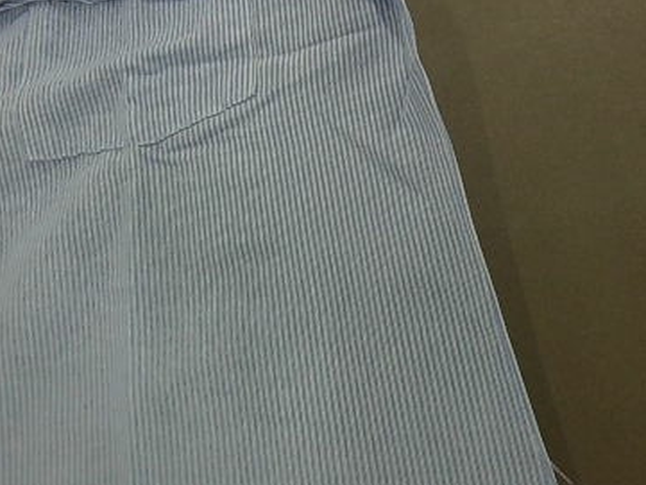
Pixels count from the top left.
Please report the distance between the lens and the spot at (x=543, y=278). Answer: 31.7 centimeters
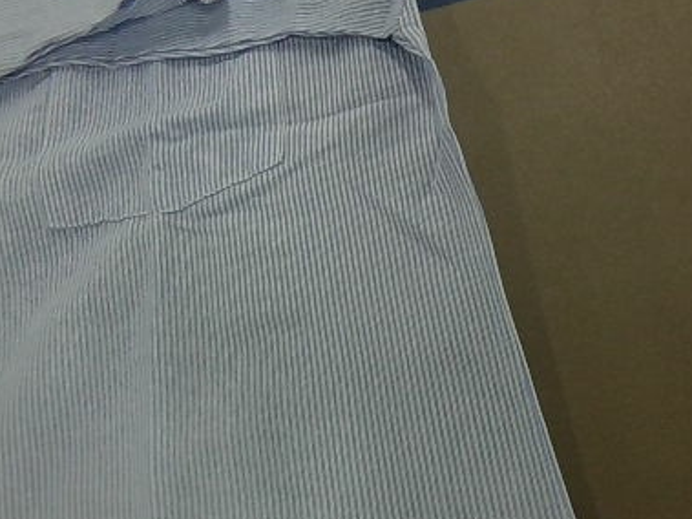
Please report the distance between the lens and the spot at (x=62, y=391). Answer: 35.6 centimeters
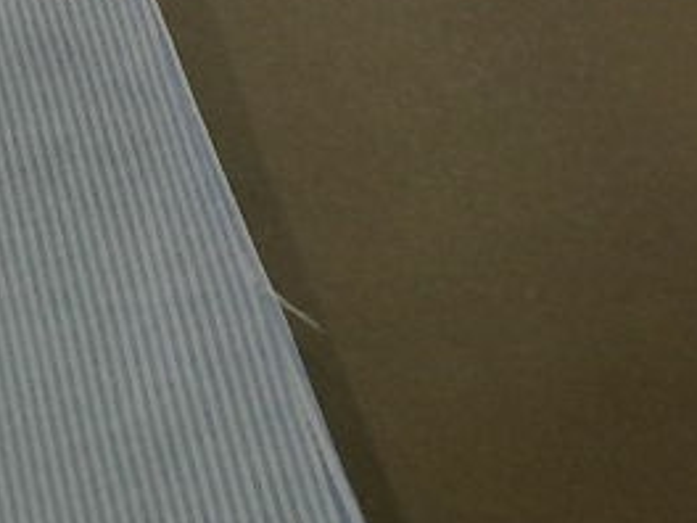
Please report the distance between the lens and the spot at (x=27, y=72). Answer: 24.9 centimeters
